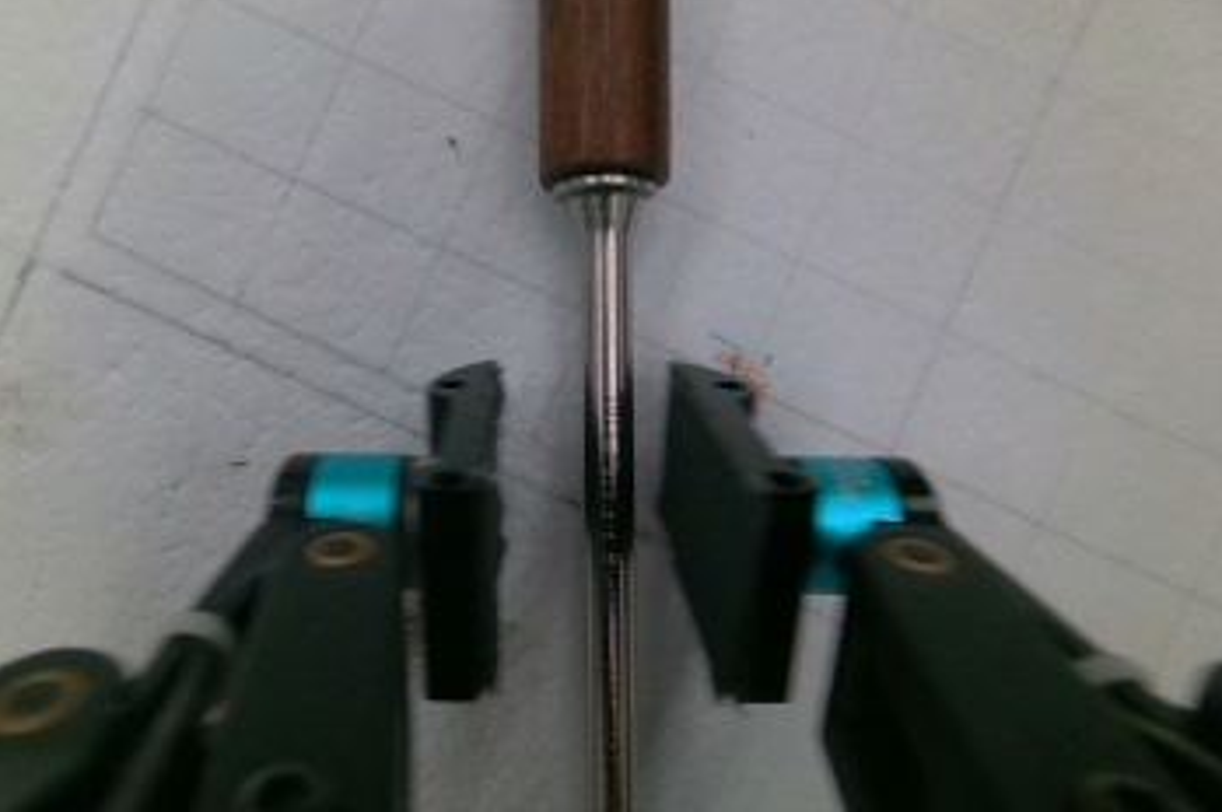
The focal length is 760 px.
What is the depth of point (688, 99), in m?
0.109
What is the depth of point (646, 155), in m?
0.096
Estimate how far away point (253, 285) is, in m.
0.110
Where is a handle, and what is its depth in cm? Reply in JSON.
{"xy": [607, 22], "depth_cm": 9.4}
